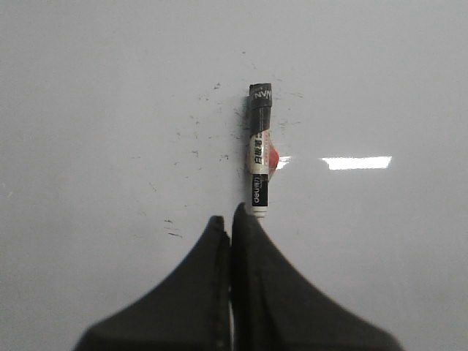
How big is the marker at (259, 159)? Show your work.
Actual span: about 11.7 cm
Edges: (259, 217), (260, 83)
Span in the image = sqrt((260 - 259)^2 + (217 - 83)^2) = 134 px
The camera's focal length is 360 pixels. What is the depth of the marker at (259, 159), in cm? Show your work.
Depth = focal length * actual span / span in the image = 360 * 11.7 / 134 = 31.4 cm
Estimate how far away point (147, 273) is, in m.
0.327
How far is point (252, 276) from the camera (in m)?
0.081
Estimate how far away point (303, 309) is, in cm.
6.5
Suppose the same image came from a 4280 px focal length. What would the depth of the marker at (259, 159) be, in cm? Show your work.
Depth = focal length * actual span / span in the image = 4280 * 11.7 / 134 = 373.7 cm
